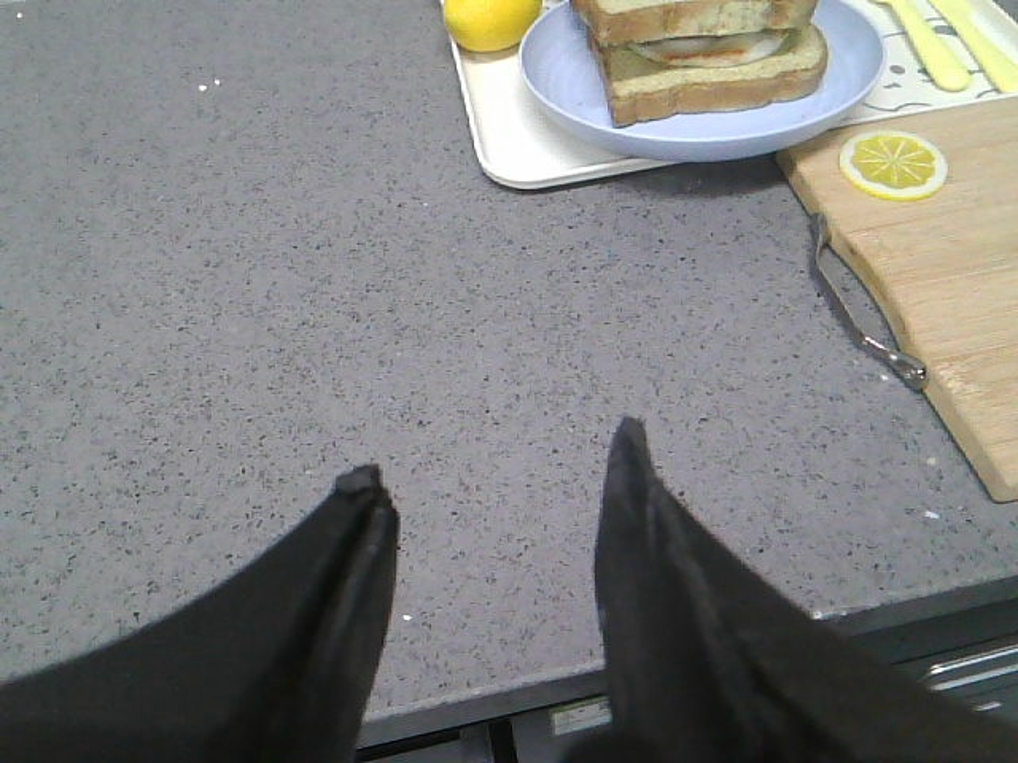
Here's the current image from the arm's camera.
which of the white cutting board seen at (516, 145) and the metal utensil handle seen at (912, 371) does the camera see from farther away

the white cutting board

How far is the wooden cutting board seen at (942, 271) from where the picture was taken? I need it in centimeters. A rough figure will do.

40 cm

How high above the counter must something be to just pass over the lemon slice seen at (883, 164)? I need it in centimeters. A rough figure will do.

2 cm

